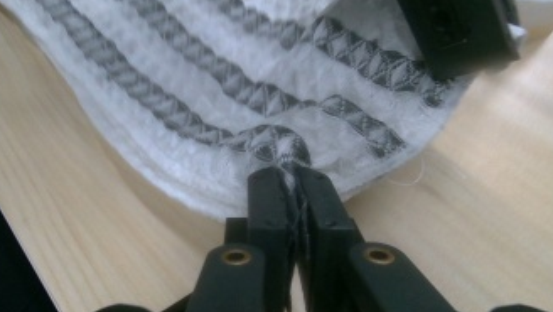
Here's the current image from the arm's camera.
[request] Farther one, the surface at column 341, row 31 or the cloth @ column 187, row 63?
[reply] Comparing the surface at column 341, row 31 with the cloth @ column 187, row 63, the object at greater depth is the cloth @ column 187, row 63.
[request] Farther one, the surface at column 324, row 263 or the surface at column 434, row 51?
[reply] Comparing the surface at column 324, row 263 with the surface at column 434, row 51, the object at greater depth is the surface at column 434, row 51.
[request] Farther one, the surface at column 117, row 130 or the surface at column 299, row 250?
[reply] Comparing the surface at column 117, row 130 with the surface at column 299, row 250, the object at greater depth is the surface at column 117, row 130.
[request] What's the depth to the surface at column 157, row 98?
[reply] Along the camera's viewing axis, the surface at column 157, row 98 is 16.8cm out.
[request] I'm checking: the surface at column 528, row 161 further than 40cm from the camera? Write 1 for yes and 0 for no.
[reply] 0
[request] Tell me how far it is between the cloth @ column 187, row 63 and the surface at column 324, row 263.
[reply] A straight line from the cloth @ column 187, row 63 to the surface at column 324, row 263 would be 13.6cm long.
[request] how far between the surface at column 157, row 98 and the surface at column 117, row 130
[reply] Measured point to point, the surface at column 157, row 98 and the surface at column 117, row 130 are 2.3cm apart.
